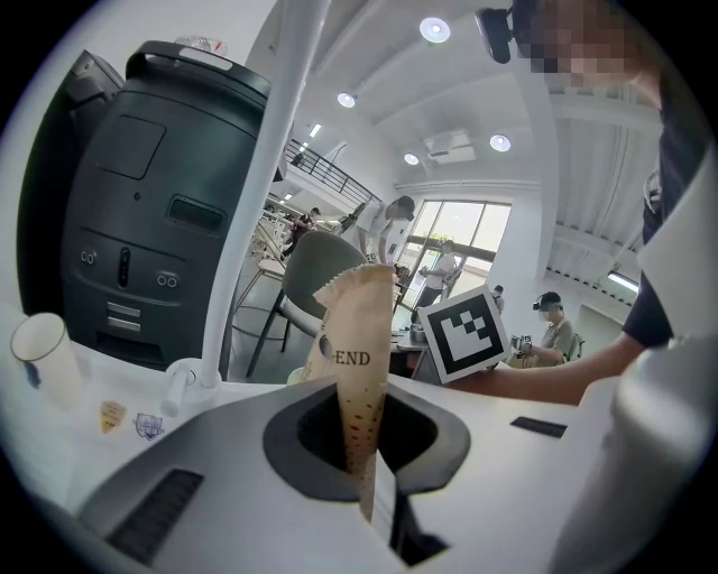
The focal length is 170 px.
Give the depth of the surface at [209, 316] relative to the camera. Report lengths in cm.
about 10 centimeters

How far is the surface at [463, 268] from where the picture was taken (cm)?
about 454 centimeters

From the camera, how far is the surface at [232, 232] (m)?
about 0.09 meters

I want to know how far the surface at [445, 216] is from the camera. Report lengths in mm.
about 5239 millimeters

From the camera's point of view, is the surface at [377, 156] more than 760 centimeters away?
nope

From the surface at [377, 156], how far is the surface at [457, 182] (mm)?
about 2881 millimeters

